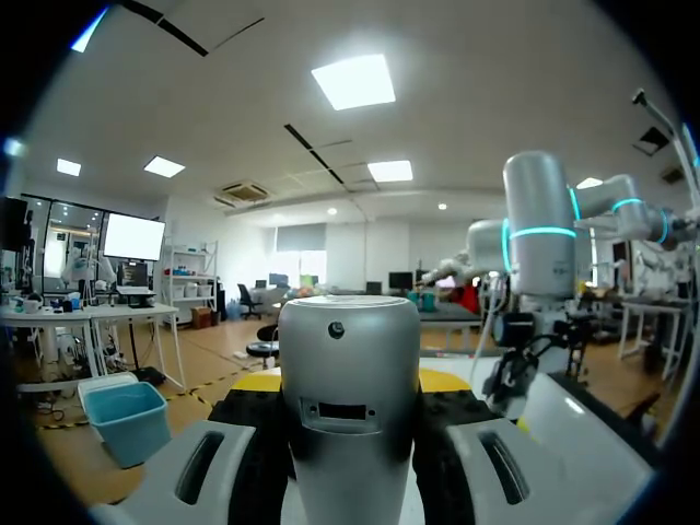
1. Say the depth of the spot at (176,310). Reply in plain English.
The distance between the lens and the spot at (176,310) is 138 cm.
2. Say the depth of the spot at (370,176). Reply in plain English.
The distance between the lens and the spot at (370,176) is 346 cm.
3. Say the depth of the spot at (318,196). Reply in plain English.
The distance between the lens and the spot at (318,196) is 424 cm.
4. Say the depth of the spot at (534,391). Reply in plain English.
The distance between the lens and the spot at (534,391) is 35 cm.
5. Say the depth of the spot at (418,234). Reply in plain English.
The distance between the lens and the spot at (418,234) is 475 cm.
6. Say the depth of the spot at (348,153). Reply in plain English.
The distance between the lens and the spot at (348,153) is 276 cm.
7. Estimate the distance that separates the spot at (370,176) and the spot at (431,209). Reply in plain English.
The direct distance between the spot at (370,176) and the spot at (431,209) works out to 170 cm.
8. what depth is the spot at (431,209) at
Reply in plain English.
Along the camera's viewing axis, the spot at (431,209) is 450 cm out.
